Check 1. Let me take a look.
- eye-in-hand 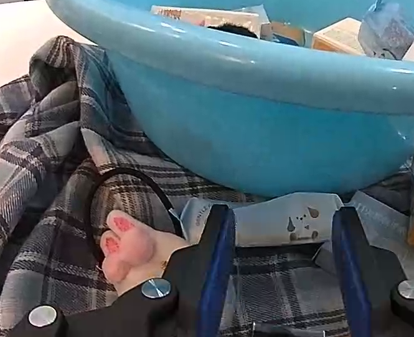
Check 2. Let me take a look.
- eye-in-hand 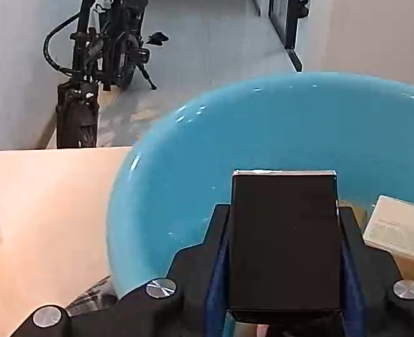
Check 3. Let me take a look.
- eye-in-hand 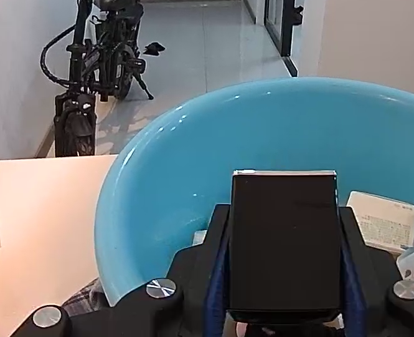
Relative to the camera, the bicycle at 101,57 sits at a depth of 150.3 cm.
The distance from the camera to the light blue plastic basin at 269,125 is 33.2 cm.
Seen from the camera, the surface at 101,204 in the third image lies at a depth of 21.4 cm.
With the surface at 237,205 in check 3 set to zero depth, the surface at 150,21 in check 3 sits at 317.8 cm.
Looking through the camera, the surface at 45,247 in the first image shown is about 16.4 cm away.
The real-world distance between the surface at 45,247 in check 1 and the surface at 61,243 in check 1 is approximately 1.3 cm.
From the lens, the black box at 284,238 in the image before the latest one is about 10.0 cm away.
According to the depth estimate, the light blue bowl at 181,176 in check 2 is 26.1 cm from the camera.
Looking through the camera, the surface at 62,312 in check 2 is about 7.9 cm away.
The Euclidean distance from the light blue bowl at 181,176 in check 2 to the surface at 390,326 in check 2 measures 20.0 cm.
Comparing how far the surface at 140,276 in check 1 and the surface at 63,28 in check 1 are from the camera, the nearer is the surface at 140,276 in check 1.
